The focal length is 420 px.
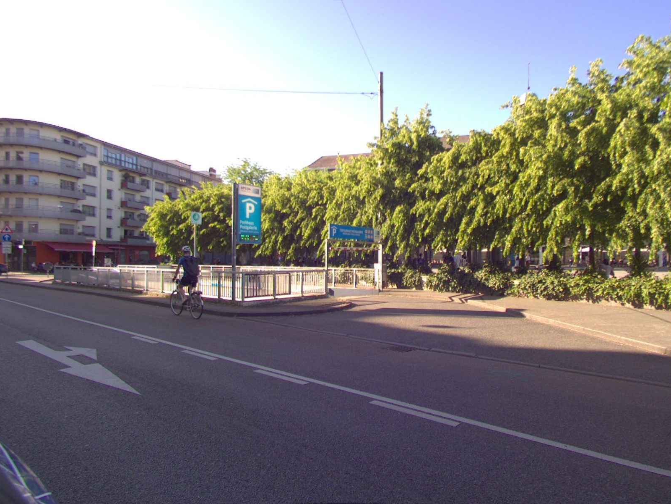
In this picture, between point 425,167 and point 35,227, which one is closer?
point 425,167

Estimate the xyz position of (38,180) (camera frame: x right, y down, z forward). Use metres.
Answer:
(-37.22, -8.65, 52.99)

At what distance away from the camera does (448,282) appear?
17862 millimetres

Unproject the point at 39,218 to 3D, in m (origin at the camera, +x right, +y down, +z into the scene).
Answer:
(-36.40, -4.00, 51.93)

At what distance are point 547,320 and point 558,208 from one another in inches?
144

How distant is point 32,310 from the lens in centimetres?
1308

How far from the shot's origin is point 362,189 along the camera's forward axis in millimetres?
20167

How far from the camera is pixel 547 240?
14.4 m

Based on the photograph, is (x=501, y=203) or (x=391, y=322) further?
(x=501, y=203)

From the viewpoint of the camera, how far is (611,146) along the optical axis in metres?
11.8

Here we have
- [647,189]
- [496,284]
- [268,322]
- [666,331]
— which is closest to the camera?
[666,331]

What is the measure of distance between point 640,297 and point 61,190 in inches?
2493

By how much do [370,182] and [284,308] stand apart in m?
8.65

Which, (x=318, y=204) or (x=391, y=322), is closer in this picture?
(x=391, y=322)

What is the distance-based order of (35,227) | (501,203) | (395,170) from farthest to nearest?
1. (35,227)
2. (395,170)
3. (501,203)

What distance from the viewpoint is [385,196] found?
1975cm

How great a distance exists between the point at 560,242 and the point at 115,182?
65.2m

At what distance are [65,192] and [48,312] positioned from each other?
5002 cm

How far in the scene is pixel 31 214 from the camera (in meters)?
51.4

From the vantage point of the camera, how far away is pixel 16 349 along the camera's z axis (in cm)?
709

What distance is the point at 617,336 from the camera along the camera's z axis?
26.9ft

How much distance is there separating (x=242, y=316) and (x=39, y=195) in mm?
52977

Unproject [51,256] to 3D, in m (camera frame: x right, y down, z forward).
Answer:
(-36.40, 0.53, 54.12)
